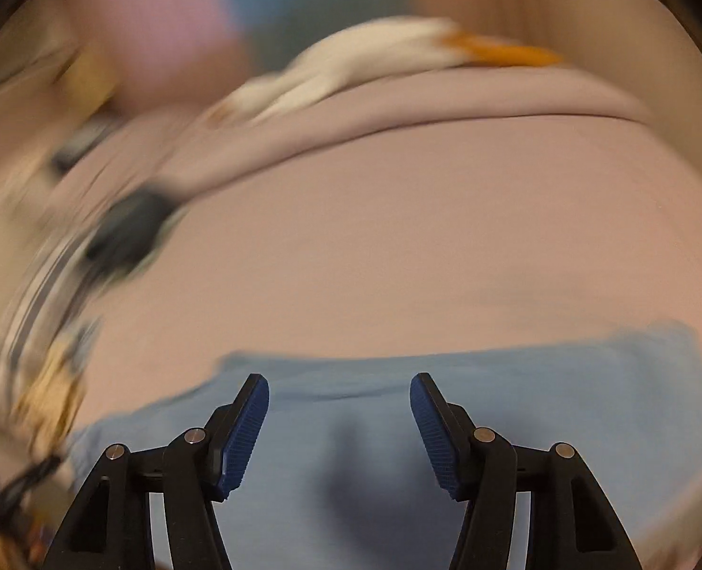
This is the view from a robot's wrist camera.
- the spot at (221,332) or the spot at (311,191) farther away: The spot at (311,191)
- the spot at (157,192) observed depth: 53.6 centimetres
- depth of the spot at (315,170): 50.3 centimetres
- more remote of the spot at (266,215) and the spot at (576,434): The spot at (266,215)
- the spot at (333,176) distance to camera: 46.9 centimetres
